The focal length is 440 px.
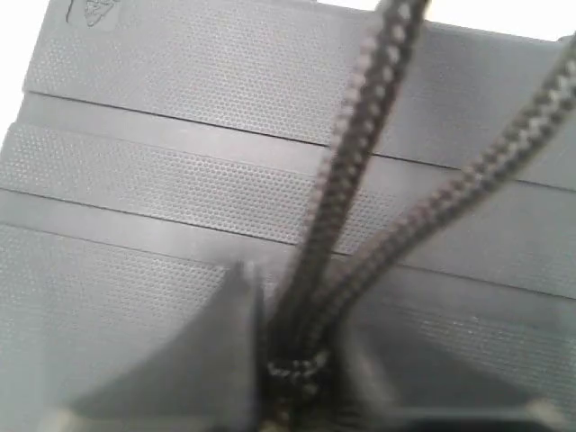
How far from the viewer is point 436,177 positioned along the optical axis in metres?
0.17

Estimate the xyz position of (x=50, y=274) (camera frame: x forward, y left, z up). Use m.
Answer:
(0.161, 0.085, -0.028)

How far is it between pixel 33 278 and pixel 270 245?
0.09 metres

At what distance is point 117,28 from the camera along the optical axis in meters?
0.18

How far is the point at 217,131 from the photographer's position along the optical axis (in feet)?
0.55

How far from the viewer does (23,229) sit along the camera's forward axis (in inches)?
6.48

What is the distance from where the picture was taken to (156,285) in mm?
159

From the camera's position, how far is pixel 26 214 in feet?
0.55

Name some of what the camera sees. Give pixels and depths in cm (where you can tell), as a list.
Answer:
- ribbed lid (145, 180): 16.6 cm
- black cord (346, 180)

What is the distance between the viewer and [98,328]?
0.515 ft

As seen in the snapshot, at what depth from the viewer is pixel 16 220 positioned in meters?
0.17

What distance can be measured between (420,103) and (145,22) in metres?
0.11

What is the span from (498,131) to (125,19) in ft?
0.50

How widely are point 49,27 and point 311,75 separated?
0.11 meters

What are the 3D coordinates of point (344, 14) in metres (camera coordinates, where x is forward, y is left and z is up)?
(0.176, -0.023, 0.072)
